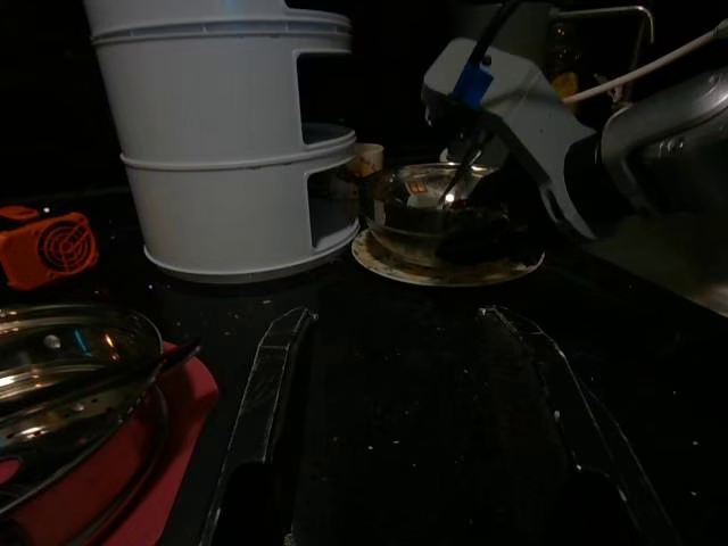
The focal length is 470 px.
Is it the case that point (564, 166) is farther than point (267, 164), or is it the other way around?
point (267, 164)

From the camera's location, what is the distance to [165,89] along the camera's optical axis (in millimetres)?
366

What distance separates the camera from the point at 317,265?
1.508ft

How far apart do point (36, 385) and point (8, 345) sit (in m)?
0.030

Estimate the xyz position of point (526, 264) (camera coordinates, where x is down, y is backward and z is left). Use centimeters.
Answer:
(-0.1, -43.0, -14.9)

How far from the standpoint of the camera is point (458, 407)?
0.881 feet

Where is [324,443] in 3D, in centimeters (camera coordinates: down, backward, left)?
(9.6, -24.8, 2.3)

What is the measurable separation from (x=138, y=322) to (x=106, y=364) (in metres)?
0.037

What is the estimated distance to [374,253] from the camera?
47.3 centimetres

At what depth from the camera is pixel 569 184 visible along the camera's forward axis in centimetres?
25.1

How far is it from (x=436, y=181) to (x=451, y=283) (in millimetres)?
141

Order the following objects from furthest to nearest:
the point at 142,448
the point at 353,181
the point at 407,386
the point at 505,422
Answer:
the point at 353,181
the point at 407,386
the point at 142,448
the point at 505,422

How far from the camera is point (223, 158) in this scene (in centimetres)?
38.4

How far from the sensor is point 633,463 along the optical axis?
0.064 m

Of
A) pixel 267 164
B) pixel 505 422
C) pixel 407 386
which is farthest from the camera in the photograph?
pixel 267 164

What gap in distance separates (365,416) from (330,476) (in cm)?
4.5

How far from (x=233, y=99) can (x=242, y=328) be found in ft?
0.600

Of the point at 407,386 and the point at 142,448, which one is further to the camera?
the point at 407,386

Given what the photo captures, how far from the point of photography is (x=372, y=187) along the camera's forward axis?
450 mm

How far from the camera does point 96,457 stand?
17.9 cm

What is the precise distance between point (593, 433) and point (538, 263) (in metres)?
0.395

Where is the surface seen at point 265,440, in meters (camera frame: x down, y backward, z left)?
(0.025, -0.066, 0.015)
